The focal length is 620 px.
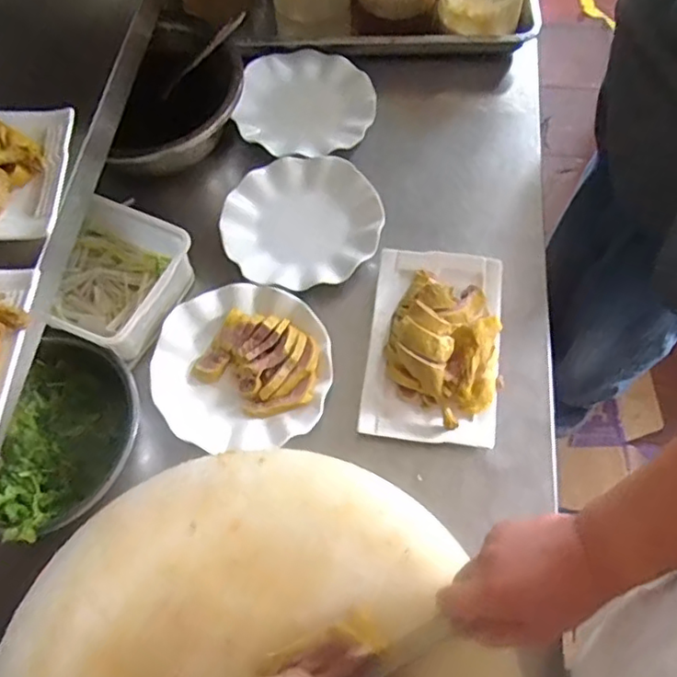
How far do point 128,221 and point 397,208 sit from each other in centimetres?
35.1

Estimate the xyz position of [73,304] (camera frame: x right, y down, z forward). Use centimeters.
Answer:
(-33.2, -4.3, 77.7)

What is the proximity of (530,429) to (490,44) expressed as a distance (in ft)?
1.955

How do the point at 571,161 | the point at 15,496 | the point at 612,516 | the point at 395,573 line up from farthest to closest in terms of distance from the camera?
the point at 571,161 > the point at 15,496 > the point at 395,573 > the point at 612,516

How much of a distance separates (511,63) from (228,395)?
27.32 inches

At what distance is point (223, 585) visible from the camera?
0.578 m

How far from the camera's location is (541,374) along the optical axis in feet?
2.355

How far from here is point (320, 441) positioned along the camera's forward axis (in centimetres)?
68.4

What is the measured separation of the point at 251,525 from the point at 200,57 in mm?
639

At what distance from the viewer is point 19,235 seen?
1.831 feet

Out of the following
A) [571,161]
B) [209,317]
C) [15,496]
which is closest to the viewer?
[15,496]

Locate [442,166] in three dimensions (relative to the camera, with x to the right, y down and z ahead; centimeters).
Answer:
(14.7, -24.2, 87.2)

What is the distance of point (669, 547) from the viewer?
42.5 cm

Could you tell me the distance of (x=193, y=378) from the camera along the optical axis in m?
0.731

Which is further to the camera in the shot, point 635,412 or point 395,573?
point 635,412

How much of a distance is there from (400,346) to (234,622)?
326 millimetres

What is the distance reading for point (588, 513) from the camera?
0.449m

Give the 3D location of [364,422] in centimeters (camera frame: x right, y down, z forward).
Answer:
(3.0, 9.5, 69.9)

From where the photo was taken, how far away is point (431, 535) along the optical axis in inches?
23.39

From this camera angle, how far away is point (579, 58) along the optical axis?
1970 mm

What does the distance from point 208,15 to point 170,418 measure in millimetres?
656

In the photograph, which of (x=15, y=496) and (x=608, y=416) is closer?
(x=15, y=496)

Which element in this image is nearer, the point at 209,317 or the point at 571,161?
the point at 209,317
